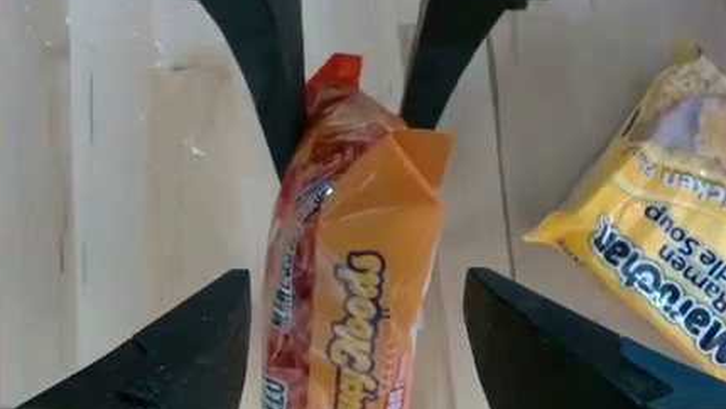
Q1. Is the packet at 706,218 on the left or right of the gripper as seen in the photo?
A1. Right

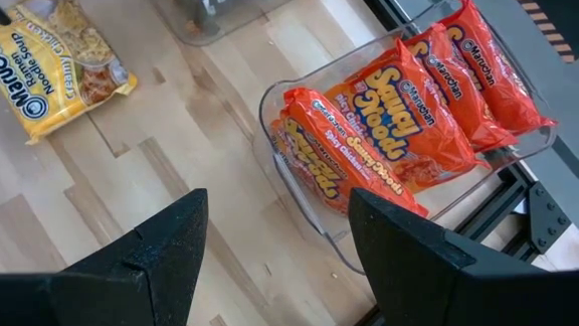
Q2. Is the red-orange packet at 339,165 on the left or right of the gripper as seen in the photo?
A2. Right

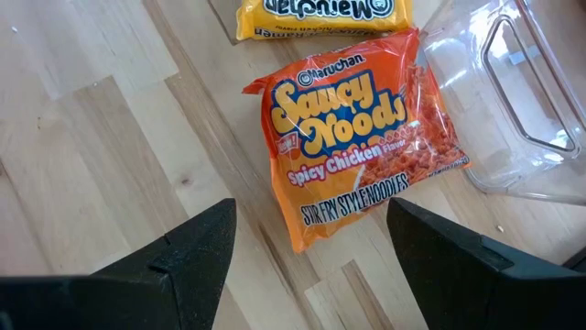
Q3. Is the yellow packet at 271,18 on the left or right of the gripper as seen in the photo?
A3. Left

